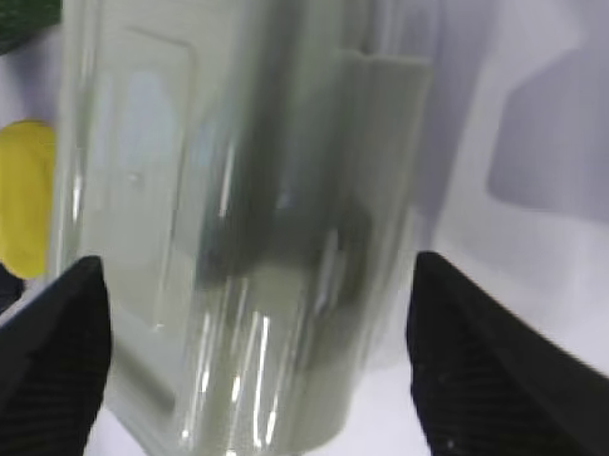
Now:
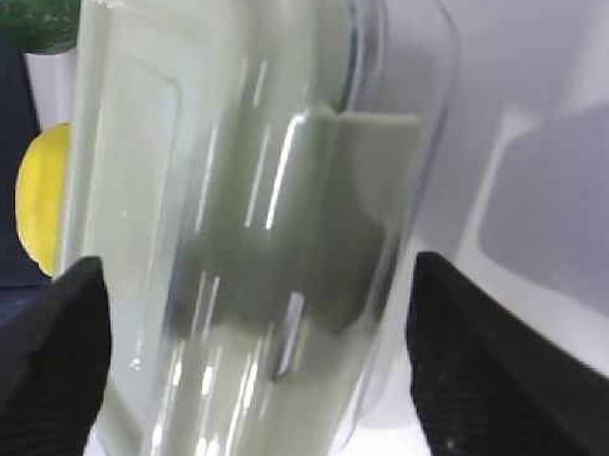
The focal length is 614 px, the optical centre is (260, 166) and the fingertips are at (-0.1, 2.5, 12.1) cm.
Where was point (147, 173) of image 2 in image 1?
[160, 138]
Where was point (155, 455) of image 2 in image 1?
[197, 401]
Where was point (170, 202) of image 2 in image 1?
[191, 160]
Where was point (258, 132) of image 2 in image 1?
[289, 80]
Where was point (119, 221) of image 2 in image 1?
[128, 191]
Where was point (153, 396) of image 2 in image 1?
[187, 352]
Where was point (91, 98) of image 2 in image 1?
[83, 73]
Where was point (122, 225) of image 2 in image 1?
[132, 196]
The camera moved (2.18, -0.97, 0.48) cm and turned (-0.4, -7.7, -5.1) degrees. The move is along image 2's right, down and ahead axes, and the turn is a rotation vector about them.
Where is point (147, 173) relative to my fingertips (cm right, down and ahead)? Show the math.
In image 1: (160, 138)
Lens distortion: small
Without the rotation = (160, 138) rotated by (0.4, 7.7, 5.1) degrees = (246, 129)
Disparity in x = 246 - 147 = 99 px
Pixels from centre = 246 - 260 = -14 px
Depth = (focal length × move right - pixels from centre × move ahead) / disparity = (614 × 2.18 - (-14) × 0.48) / 99 = (1338.52 - (-6.72)) / 99 = 1345.24 / 99 = 13.6 cm
Right of the camera = (x - centre x) × depth / focal length = (147 - 260) × 13.6 / 614 = -2.5 cm
Down from the camera = (y - centre y) × depth / focal length = (173 - 166) × 13.6 / 614 = 0.2 cm
Offset = (right, down, depth) - fingertips = (-2.5, 0.2, 13.6) - (-0.1, 2.5, 12.1) = (-2.4, -2.3, 1.5) cm
Would closing now pinch that exact spot? no
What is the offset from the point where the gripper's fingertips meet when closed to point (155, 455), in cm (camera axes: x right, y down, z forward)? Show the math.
In image 1: (197, 401)
Lens distortion: small
Without the rotation = (197, 401) rotated by (0.4, 7.7, 5.1) degrees = (259, 392)
Disparity in x = 259 - 155 = 104 px
Pixels from centre = 259 - 260 = -1 px
Depth = (focal length × move right - pixels from centre × move ahead) / disparity = (614 × 2.18 - (-1) × 0.48) / 104 = (1338.52 - (-0.48)) / 104 = 1339 / 104 = 12.9 cm
Right of the camera = (x - centre x) × depth / focal length = (155 - 260) × 12.9 / 614 = -2.2 cm
Down from the camera = (y - centre y) × depth / focal length = (455 - 166) × 12.9 / 614 = 6.1 cm
Offset = (right, down, depth) - fingertips = (-2.2, 6.1, 12.9) - (-0.1, 2.5, 12.1) = (-2.1, 3.6, 0.8) cm
Would closing now pinch that exact spot? no
